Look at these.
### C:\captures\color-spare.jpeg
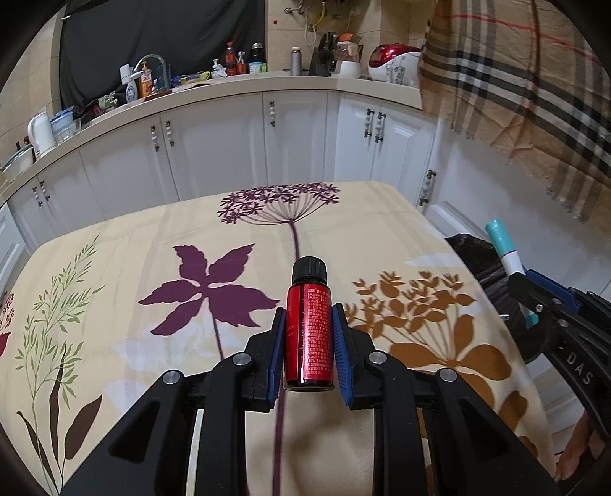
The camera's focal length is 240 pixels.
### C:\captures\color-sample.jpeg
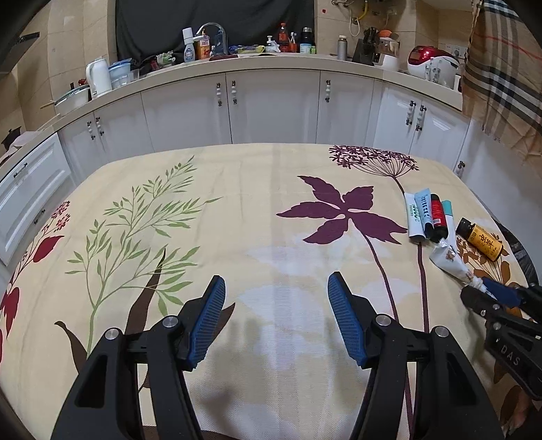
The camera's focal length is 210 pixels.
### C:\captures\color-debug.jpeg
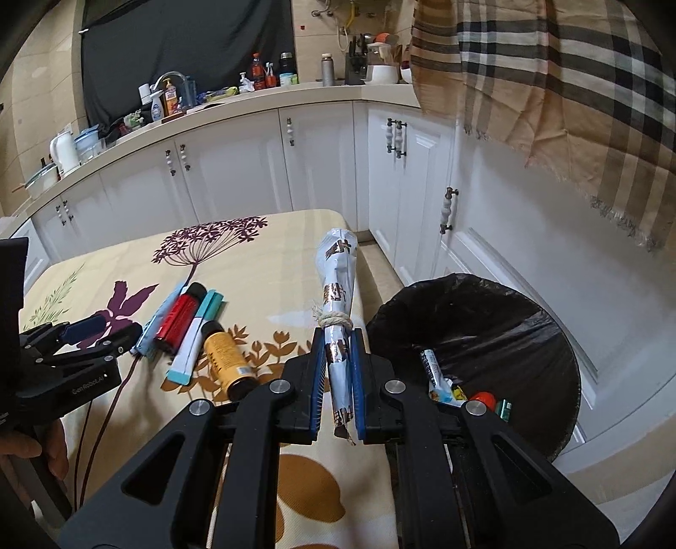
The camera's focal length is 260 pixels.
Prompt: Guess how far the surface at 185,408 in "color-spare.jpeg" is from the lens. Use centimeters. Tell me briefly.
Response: Roughly 5.6 cm.

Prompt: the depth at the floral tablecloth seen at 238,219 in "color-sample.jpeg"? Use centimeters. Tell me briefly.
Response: It's roughly 21.4 cm from the lens.

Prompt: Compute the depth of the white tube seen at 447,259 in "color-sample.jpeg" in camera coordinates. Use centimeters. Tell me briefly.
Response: Around 14.7 cm.

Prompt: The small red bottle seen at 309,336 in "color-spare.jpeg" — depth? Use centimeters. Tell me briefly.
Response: About 9.9 cm.

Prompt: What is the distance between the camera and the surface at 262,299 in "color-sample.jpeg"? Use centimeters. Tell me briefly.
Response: The surface at 262,299 in "color-sample.jpeg" sits about 14.9 cm away.

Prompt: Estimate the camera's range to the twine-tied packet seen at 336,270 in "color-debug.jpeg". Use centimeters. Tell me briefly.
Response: Its depth is about 13.2 cm.

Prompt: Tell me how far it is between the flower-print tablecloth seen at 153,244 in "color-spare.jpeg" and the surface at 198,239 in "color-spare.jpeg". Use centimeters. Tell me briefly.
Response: They're about 6.4 cm apart.

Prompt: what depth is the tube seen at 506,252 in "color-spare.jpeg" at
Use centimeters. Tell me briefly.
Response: Around 13.0 cm.

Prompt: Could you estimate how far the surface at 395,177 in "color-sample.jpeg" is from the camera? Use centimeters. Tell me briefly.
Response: 27.2 cm or so.

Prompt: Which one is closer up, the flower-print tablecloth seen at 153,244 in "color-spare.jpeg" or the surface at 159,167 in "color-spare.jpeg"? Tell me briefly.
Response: The flower-print tablecloth seen at 153,244 in "color-spare.jpeg" is nearer the lens.

